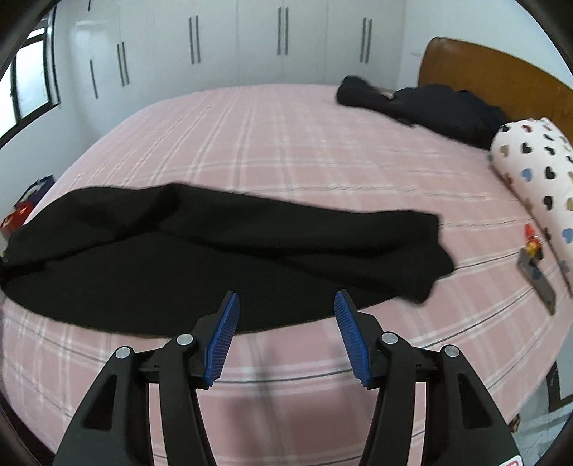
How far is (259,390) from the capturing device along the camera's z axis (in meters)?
0.16

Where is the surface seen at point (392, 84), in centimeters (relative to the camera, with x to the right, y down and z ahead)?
(116.8, -175.7, 179.1)

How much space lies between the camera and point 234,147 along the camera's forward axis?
43.9cm

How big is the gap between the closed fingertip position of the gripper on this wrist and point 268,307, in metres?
0.09

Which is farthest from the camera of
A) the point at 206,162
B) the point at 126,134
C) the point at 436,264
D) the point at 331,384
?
the point at 126,134

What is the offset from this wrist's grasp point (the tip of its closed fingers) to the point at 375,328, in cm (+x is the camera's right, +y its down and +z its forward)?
(3.7, 0.1, -4.3)

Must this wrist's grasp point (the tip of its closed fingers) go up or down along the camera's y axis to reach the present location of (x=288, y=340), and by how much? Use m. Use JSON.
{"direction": "down", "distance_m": 0.054}

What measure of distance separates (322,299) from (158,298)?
0.570 feet

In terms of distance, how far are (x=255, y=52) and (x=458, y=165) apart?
2028mm

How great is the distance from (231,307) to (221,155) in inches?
15.34

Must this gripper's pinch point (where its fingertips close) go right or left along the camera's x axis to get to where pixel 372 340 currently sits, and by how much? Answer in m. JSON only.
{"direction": "right", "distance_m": 0.033}

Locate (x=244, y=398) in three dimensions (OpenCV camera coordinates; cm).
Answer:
(-3.7, 13.5, 15.3)

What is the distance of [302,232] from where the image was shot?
245 millimetres

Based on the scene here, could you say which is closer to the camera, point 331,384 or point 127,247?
point 331,384

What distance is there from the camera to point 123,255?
231mm

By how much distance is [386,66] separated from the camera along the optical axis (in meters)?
1.64

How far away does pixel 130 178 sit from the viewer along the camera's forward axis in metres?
0.38

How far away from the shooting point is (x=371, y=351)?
0.07m

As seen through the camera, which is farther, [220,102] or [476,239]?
[220,102]

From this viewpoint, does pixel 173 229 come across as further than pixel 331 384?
Yes

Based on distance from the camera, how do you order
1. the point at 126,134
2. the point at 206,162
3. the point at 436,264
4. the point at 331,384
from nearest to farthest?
1. the point at 331,384
2. the point at 436,264
3. the point at 206,162
4. the point at 126,134

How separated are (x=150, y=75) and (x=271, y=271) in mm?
2472

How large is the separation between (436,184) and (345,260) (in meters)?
0.32

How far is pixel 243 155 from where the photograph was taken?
412 millimetres

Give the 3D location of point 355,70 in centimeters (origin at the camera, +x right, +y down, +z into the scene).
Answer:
(69.6, -177.4, 169.0)

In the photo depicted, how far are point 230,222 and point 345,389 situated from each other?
21.6 centimetres

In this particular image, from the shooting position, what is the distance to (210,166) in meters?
0.38
